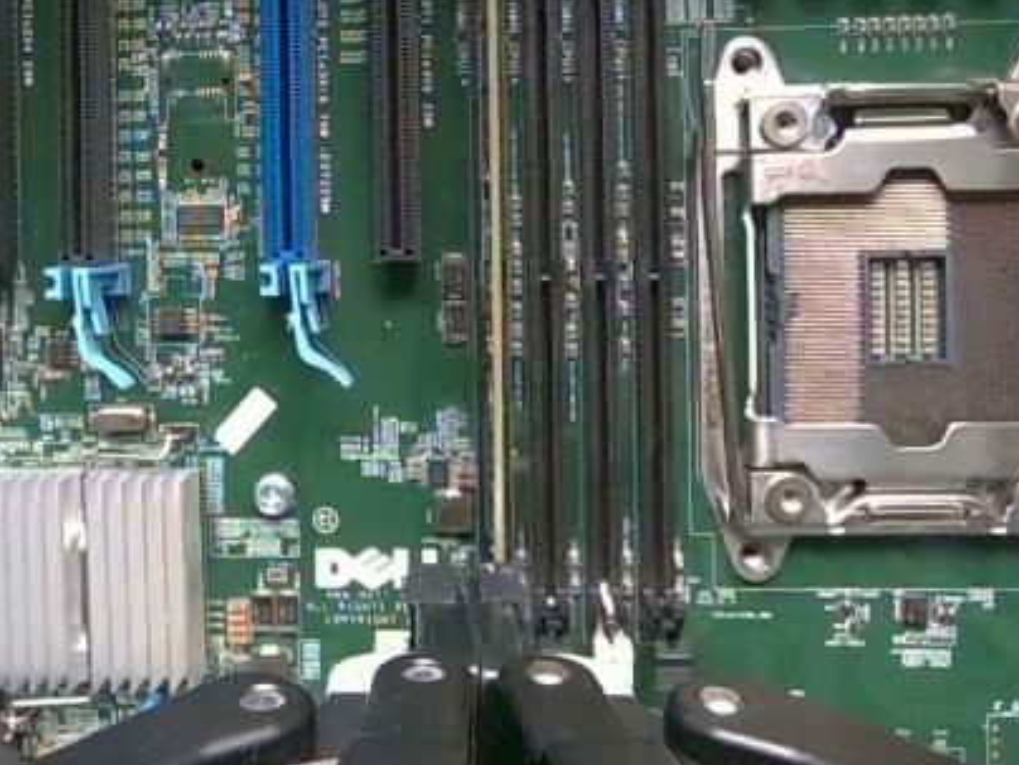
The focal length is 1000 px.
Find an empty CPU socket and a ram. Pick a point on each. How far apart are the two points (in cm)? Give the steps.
Empty CPU socket: pixel (906, 304), depth ≈ 18.4 cm
Ram: pixel (493, 215), depth ≈ 18.8 cm
Gap in the image plane ≈ 7.9 cm
Depth gap = 18.8 − 18.4 = 0.4 cm
Total distance = √(gap in the image plane² + depth gap²) = √(7.9² + 0.4²) = 7.9 cm
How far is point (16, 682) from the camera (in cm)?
19.2
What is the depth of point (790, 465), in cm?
18.4
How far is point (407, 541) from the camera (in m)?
0.19
